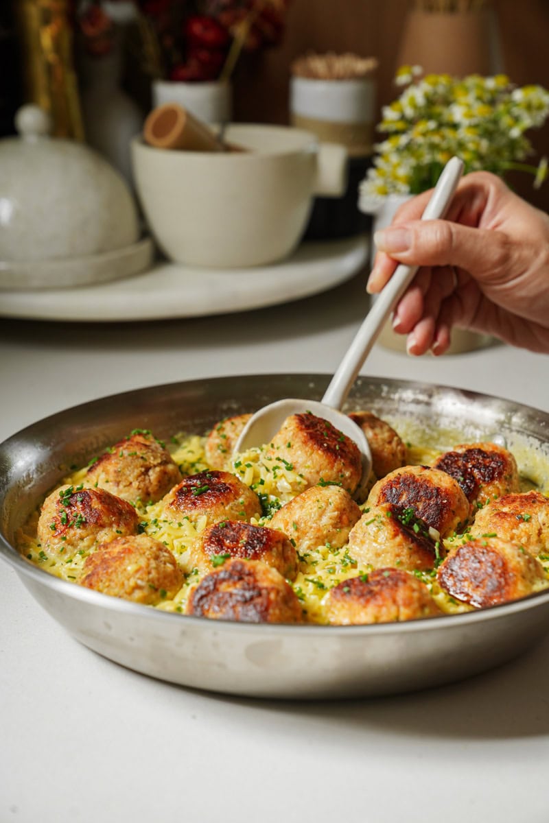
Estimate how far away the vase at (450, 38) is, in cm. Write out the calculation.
Opposite edges: (397, 59), (502, 59)
True span ≈ 8.9 cm
Span in pixels = 502 − 397 = 105 px
Focal length ≈ 1220 px
Depth = focal length × true span ÷ span in pixels = 1220 × 8.9 ÷ 105 = 103.4 cm
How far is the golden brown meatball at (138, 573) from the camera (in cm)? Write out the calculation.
Opposite edges: (80, 577), (183, 576)
True span ≈ 4.3 cm
Span in pixels = √((183 − 80)² + (577 − 576)²) = 103 px
Depth = focal length × true span ÷ span in pixels = 1220 × 4.3 ÷ 103 = 50.9 cm
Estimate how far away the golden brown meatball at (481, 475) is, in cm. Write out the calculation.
Opposite edges: (435, 467), (517, 468)
True span ≈ 4.1 cm
Span in pixels = √((517 − 435)² + (468 − 467)²) = 82 px
Depth = focal length × true span ÷ span in pixels = 1220 × 4.1 ÷ 82 = 61.0 cm
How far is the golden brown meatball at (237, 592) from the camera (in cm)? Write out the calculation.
Opposite edges: (187, 599), (301, 610)
True span ≈ 4.5 cm
Span in pixels = √((301 − 187)² + (610 − 599)²) = 115 px
Depth = focal length × true span ÷ span in pixels = 1220 × 4.5 ÷ 115 = 47.7 cm
